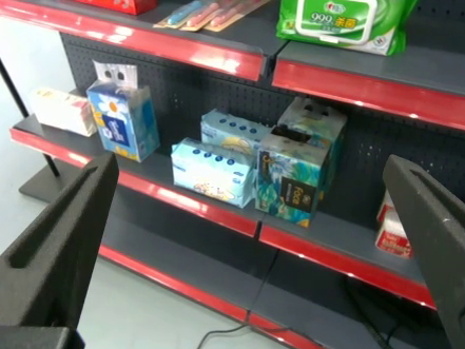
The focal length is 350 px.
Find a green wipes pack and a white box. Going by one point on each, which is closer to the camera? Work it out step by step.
Green wipes pack: pixel (341, 16), depth ≈ 51.5 cm
White box: pixel (60, 108), depth ≈ 98.2 cm
Comparison: 51.5 < 98.2
Closer to the camera: green wipes pack
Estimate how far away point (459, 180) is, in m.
0.813
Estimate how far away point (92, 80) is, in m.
1.101
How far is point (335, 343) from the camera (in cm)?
96.5
